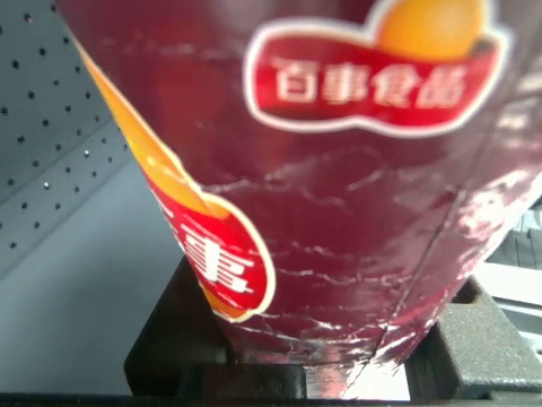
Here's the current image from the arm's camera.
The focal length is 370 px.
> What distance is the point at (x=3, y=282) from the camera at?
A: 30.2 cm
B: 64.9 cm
A
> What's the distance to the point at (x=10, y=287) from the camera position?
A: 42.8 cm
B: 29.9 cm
B
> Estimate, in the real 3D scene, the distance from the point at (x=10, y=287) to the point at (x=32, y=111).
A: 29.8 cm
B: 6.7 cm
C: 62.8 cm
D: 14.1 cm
D
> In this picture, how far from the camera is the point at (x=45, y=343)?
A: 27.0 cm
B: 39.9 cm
A
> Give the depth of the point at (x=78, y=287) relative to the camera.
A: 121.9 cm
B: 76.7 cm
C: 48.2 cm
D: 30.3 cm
D
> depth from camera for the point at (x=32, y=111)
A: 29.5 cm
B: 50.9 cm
A
